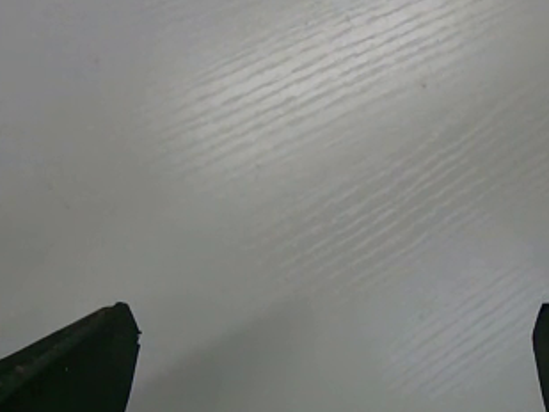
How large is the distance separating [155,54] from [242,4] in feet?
0.117

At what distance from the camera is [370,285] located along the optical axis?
10.46 inches

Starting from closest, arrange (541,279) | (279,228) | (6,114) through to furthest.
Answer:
1. (6,114)
2. (279,228)
3. (541,279)

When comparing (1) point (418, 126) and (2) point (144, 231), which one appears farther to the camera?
(1) point (418, 126)

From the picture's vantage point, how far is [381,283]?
0.875ft

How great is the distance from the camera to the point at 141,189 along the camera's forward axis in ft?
0.807

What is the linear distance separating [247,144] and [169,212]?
0.120 ft

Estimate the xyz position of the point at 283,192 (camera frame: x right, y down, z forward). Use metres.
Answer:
(0.004, -0.005, 0.257)

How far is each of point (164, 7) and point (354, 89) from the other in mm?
73

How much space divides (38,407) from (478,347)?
20.8 centimetres

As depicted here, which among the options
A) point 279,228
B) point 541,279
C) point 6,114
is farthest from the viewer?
point 541,279

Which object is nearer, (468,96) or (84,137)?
(84,137)

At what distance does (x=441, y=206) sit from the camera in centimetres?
27.2

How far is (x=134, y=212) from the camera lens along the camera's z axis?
0.246 m

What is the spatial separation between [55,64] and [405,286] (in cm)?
14.8

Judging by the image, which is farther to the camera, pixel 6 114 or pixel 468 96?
pixel 468 96

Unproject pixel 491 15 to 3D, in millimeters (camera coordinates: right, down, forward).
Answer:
(87, -77, 275)

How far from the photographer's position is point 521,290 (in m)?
0.281

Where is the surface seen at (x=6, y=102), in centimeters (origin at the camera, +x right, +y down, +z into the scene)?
(-8.5, -3.3, 23.6)

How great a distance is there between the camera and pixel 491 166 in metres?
0.276

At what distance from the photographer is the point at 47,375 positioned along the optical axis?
11.3 cm

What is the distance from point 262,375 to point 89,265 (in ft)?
0.237

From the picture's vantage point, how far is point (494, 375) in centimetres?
27.9
